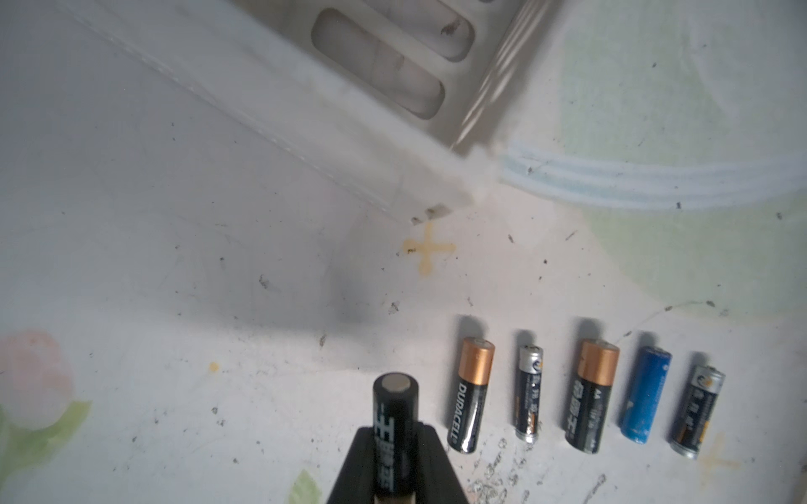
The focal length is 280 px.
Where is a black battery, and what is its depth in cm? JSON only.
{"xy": [393, 404], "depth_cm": 7.9}
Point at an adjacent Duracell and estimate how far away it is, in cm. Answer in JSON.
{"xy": [474, 392], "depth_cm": 12.5}
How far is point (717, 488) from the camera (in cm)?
15.0
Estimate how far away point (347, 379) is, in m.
0.135
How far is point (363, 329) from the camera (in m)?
0.132
